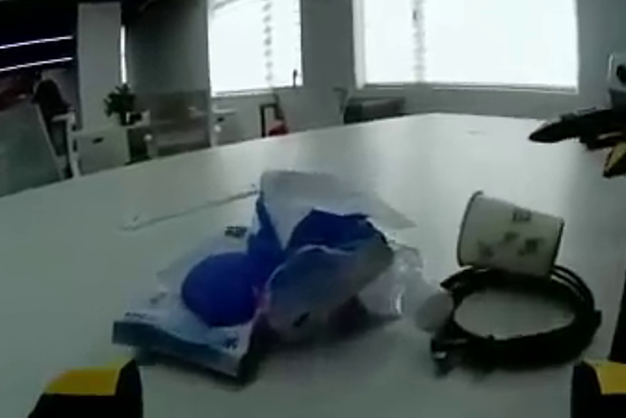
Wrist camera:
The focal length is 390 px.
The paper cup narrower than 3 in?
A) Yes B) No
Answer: A
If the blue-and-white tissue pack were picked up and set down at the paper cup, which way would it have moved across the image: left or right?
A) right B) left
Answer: A
